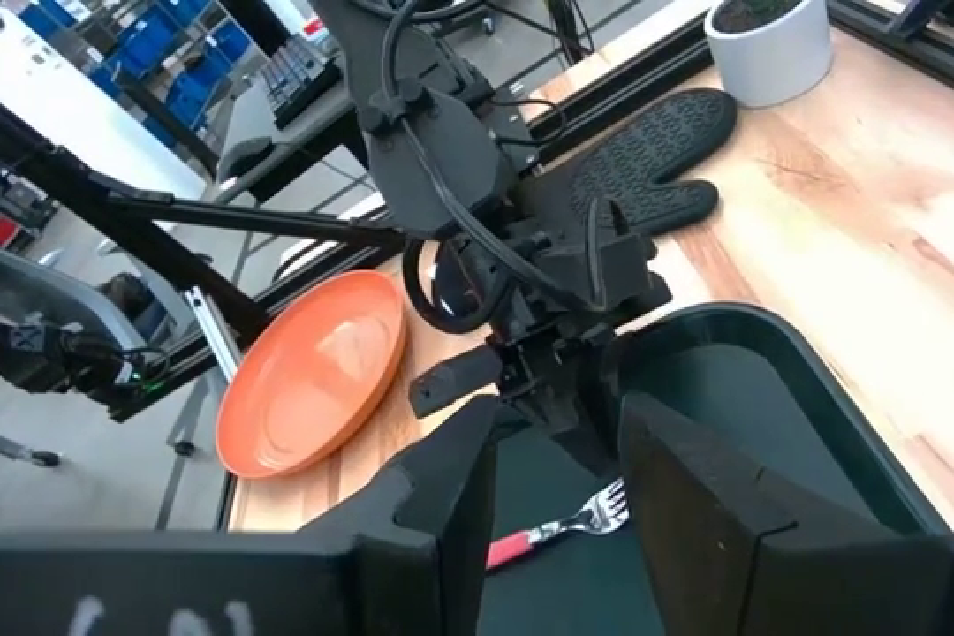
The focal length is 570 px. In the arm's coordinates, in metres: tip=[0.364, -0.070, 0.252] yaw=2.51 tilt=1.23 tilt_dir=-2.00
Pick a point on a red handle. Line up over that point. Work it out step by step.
Red handle: pixel (511, 546)
Where the gripper would land: below the image
Offset right in the image ≈ -0.148 m
Offset up in the image ≈ 0.113 m
Image right, in the arm's axes = (cos(yaw), sin(yaw)) = (cos(2.51), sin(2.51)) = (-0.807, 0.590)
Image up, in the arm's axes = (-sin(yaw), cos(yaw)) = (-0.590, -0.807)
Move = offset right × image right + offset up × image up = -0.148 × (-0.807, 0.590) + 0.113 × (-0.590, -0.807) = (0.053, -0.179) m
Goal = tip + move = (0.364, -0.070) + (0.053, -0.179) = (0.417, -0.249) m
Distance to move = √(0.053² + (-0.179)²) = 0.187 m
Already lined up (within 0.02 m)? 0.187 ≥ 0.02, so no
